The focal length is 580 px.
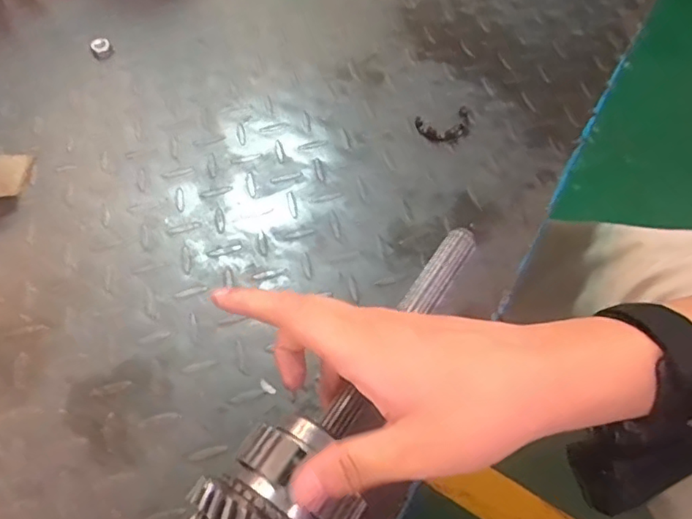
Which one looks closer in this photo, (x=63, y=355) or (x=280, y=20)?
(x=63, y=355)

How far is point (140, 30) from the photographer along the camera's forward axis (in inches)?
22.04

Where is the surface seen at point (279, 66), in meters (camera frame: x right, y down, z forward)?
(-0.063, -0.182, 0.538)

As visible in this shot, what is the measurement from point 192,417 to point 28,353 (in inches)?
4.75

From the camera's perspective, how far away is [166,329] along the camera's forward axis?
38.9 centimetres

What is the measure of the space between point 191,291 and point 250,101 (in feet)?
0.631

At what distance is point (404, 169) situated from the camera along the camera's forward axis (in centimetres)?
46.2

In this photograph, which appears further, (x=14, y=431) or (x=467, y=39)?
(x=467, y=39)

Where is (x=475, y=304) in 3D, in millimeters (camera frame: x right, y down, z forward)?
(90, 31, 404)

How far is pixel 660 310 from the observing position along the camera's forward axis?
0.270m

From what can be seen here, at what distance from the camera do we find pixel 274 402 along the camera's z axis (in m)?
0.362

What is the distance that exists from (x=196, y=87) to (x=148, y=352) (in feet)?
0.842

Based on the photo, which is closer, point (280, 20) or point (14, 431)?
point (14, 431)

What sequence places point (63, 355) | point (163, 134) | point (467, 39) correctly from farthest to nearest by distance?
point (467, 39), point (163, 134), point (63, 355)

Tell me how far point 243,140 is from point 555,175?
0.840 feet

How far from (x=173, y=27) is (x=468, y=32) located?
0.953 ft

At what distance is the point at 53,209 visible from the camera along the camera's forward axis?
1.444 feet

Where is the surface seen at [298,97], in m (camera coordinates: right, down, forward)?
(-0.043, -0.144, 0.511)

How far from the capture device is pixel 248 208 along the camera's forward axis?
0.443 m

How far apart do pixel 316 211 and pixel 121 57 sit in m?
0.263

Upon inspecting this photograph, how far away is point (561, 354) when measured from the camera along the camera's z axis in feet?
0.851

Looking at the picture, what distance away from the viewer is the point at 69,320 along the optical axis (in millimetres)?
394

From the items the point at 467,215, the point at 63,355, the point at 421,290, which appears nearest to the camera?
the point at 421,290
